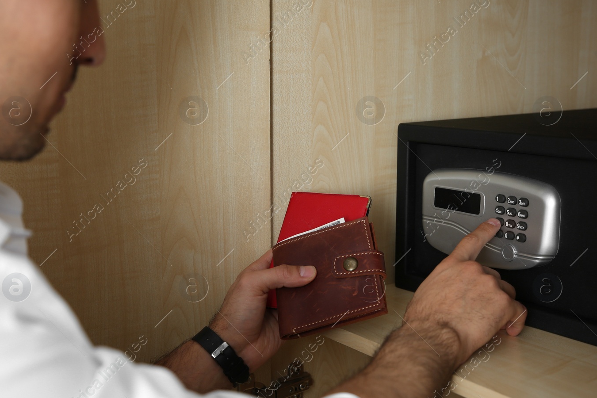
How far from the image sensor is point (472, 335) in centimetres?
63

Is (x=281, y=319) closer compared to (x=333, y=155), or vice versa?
(x=281, y=319)

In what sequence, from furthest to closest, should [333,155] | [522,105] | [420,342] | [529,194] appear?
[522,105] → [333,155] → [529,194] → [420,342]

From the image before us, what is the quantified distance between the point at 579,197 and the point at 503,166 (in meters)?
0.10

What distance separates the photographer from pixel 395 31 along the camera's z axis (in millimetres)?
879

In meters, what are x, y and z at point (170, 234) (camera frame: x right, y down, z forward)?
(-0.17, 0.05, 0.75)

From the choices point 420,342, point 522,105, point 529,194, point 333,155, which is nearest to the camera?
point 420,342

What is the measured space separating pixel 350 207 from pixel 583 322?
1.04 feet

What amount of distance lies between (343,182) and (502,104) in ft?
1.23

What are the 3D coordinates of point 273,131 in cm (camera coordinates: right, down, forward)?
(-4, -10, 81)

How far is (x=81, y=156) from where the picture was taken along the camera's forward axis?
0.66 meters

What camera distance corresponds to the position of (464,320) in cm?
64

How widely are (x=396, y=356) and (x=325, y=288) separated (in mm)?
143

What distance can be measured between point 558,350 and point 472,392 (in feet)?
0.46

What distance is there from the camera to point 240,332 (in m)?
0.74

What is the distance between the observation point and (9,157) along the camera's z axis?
494 millimetres

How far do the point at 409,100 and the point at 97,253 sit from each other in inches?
21.0

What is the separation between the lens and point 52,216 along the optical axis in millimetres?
653

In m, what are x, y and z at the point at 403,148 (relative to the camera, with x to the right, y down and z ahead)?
(0.16, -0.08, 0.85)

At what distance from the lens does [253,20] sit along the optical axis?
758mm

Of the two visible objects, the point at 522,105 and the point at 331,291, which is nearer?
the point at 331,291

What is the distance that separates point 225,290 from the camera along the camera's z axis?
80 cm
